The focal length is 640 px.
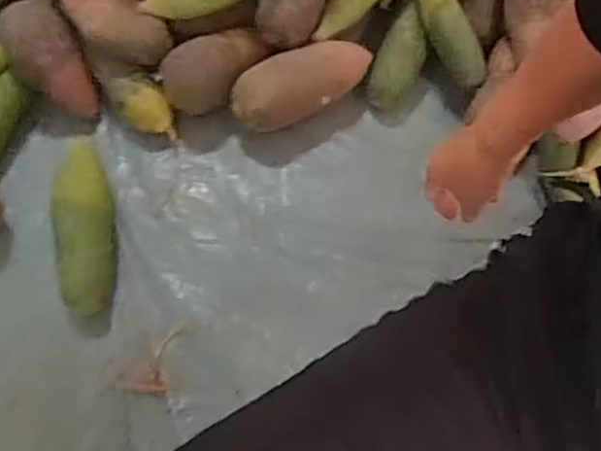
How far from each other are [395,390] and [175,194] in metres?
0.454

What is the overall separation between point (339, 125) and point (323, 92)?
0.063 metres

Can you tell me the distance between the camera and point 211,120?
2.563 feet

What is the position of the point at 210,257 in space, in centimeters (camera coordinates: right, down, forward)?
(-10.1, 3.6, 71.8)

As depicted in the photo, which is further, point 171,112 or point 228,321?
point 171,112

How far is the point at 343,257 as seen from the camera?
72.8 cm

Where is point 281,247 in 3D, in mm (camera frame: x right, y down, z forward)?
(-22, 25, 728)

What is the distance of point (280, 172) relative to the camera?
76.0 centimetres

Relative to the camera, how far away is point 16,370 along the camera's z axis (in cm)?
69.5

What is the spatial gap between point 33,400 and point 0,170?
26.7 centimetres

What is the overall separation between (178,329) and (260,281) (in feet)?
0.340

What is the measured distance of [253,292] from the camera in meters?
0.706

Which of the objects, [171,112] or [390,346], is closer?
[390,346]

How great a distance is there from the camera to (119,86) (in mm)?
754

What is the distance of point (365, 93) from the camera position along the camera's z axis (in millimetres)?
794

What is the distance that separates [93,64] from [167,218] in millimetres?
196

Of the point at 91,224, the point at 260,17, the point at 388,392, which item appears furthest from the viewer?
the point at 260,17

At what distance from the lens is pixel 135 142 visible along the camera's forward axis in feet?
2.533

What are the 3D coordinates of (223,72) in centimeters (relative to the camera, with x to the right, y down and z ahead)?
(-9.0, -17.8, 76.2)

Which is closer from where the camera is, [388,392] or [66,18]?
[388,392]

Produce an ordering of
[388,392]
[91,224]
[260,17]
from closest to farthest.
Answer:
1. [388,392]
2. [91,224]
3. [260,17]

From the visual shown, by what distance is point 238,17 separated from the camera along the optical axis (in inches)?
30.17

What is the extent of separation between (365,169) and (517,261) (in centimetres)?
39.4
